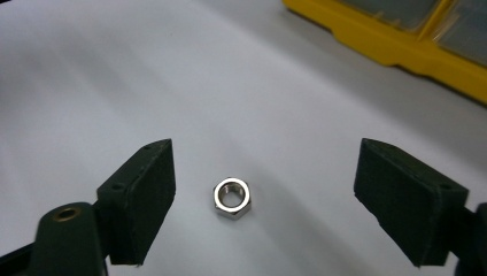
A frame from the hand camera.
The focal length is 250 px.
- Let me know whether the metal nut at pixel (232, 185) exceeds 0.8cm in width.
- yes
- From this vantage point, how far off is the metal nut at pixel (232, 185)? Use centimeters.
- Its depth is about 14.7cm.
